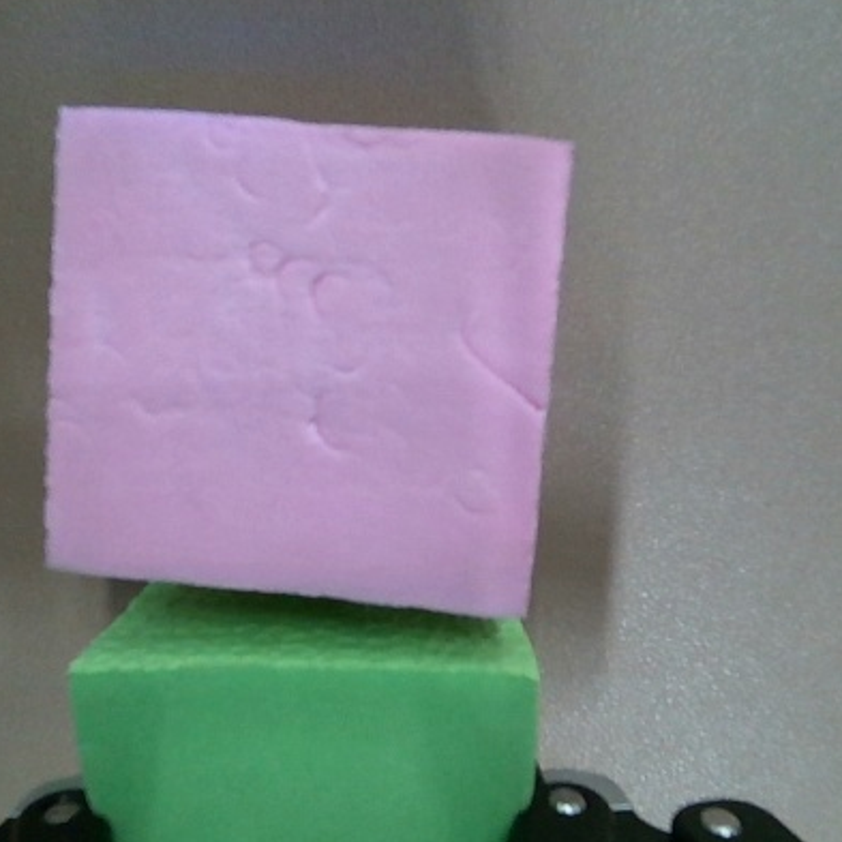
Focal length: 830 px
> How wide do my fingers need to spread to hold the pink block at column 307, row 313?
Around 0.062 meters, I'd say.
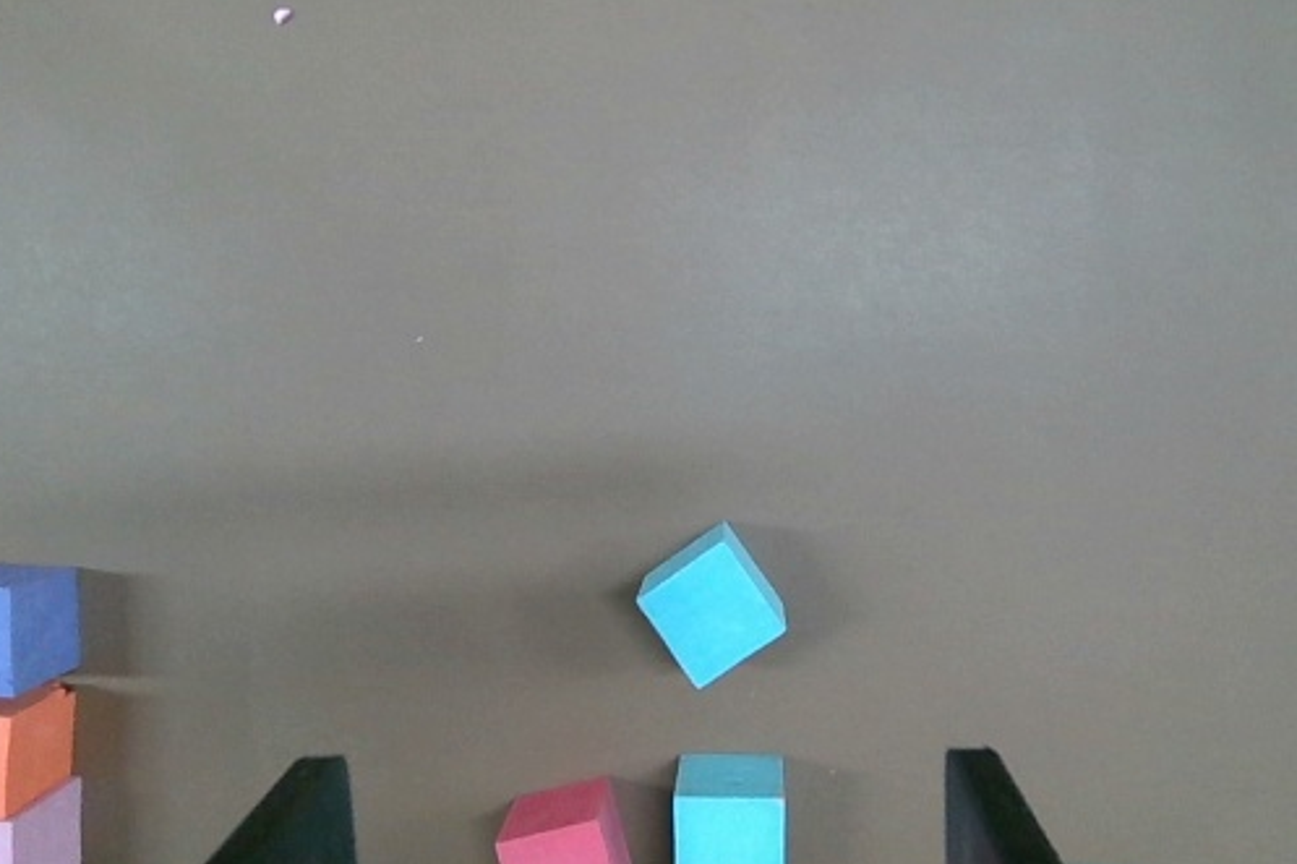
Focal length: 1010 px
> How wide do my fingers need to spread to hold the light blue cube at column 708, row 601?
Around 0.064 meters, I'd say.
